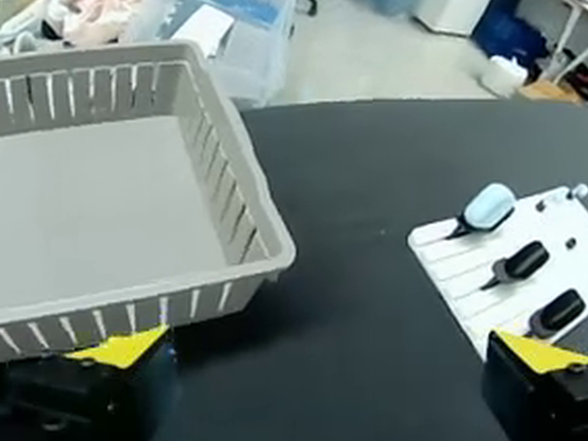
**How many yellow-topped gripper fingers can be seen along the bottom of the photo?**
There are two yellow-topped gripper fingers.

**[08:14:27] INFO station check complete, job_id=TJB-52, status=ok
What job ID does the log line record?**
TJB-52

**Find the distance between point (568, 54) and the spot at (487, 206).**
Roughly 302.6 cm

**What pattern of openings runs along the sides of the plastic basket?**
The sides have a row of narrow, upright slots.

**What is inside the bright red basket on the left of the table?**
The basket on the left is grey, not bright red, and it looks empty.

